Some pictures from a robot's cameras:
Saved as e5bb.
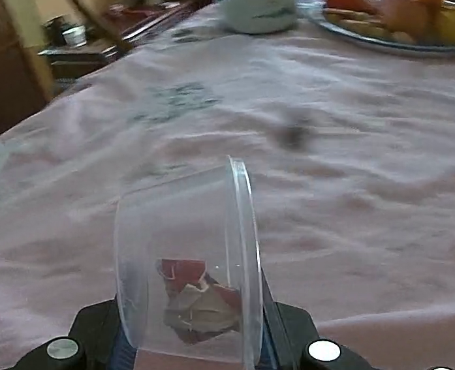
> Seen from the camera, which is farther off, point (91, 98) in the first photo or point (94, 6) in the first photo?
Point (94, 6) in the first photo.
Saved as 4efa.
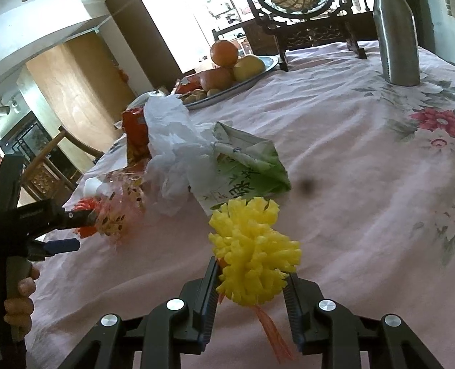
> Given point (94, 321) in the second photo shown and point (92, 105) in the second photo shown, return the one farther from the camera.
Point (92, 105) in the second photo shown.
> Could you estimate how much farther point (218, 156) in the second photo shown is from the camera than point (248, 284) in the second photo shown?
4.1 in.
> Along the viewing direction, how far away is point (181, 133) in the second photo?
8.0 in.
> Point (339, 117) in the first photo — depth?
15.9 in.
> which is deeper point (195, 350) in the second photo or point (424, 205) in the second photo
Point (424, 205) in the second photo.
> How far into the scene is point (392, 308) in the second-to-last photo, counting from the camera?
9.1 in.
